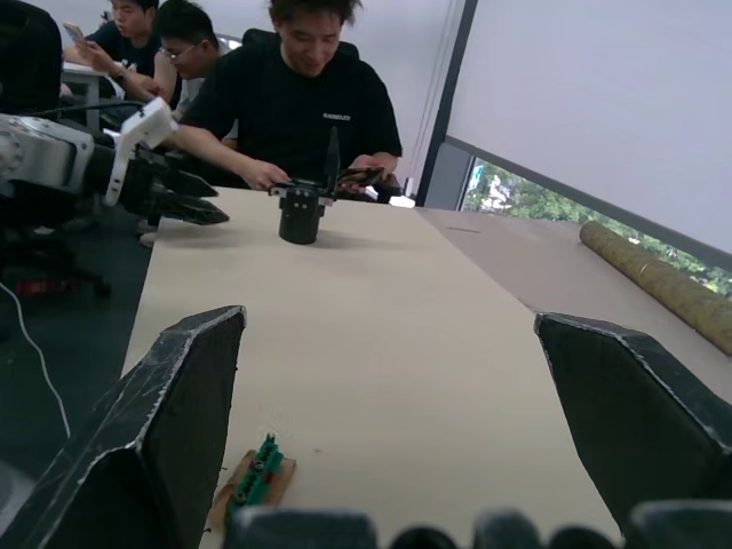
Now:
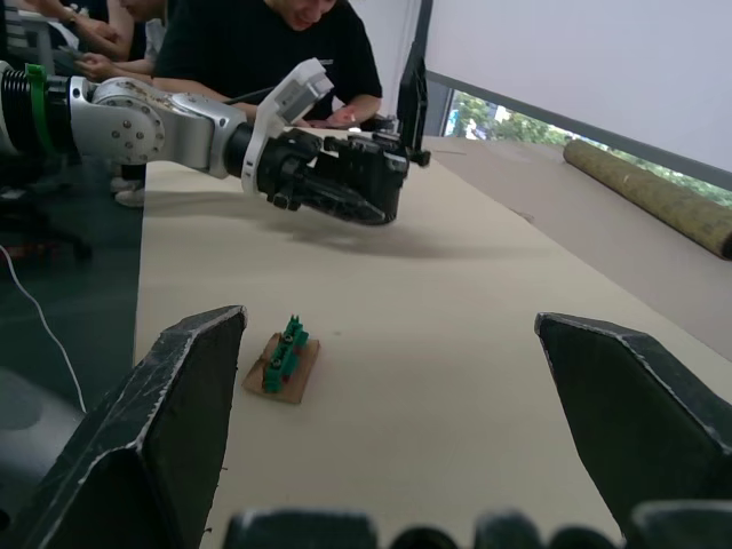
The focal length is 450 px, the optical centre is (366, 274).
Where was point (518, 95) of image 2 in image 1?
[538, 167]
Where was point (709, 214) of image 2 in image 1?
[730, 318]
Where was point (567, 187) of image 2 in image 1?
[582, 272]
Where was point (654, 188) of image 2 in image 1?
[672, 282]
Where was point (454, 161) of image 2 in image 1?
[464, 239]
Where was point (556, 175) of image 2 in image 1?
[571, 257]
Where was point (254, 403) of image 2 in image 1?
[212, 542]
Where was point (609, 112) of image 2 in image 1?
[628, 192]
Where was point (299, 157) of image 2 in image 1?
moved
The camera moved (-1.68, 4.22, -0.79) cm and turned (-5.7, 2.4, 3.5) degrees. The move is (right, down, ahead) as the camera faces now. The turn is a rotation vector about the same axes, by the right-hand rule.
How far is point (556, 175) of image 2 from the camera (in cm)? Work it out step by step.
In image 1: (571, 257)
Lens distortion: small
With the camera's turn undone = (571, 257) rotated by (5.7, -2.4, -3.5) degrees = (548, 201)
Disparity in y = 201 - 175 = 26 px
Pixels from centre = 201 - 274 = -73 px
Depth = (focal length × move down - pixels from centre × move ahead) / disparity = (450 × 4.22 - (-73) × (-0.79)) / 26 = (1899 - 57.67) / 26 = 1841.33 / 26 = 70.8 cm
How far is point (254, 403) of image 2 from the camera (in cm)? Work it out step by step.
In image 1: (212, 542)
Lens distortion: small
With the camera's turn undone = (212, 542) rotated by (5.7, -2.4, -3.5) degrees = (214, 497)
Disparity in y = 497 - 403 = 94 px
Pixels from centre = 497 - 274 = 223 px
Depth = (focal length × move down - pixels from centre × move ahead) / disparity = (450 × 4.22 - 223 × (-0.79)) / 94 = (1899 - (-176.17)) / 94 = 2075.17 / 94 = 22.1 cm
